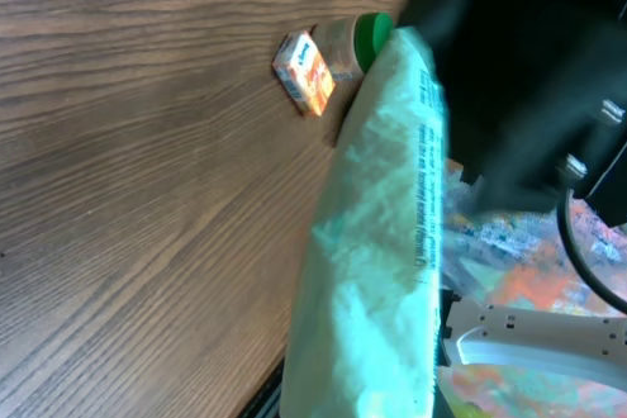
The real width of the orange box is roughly 0.077 metres.
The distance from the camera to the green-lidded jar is 0.444 metres.
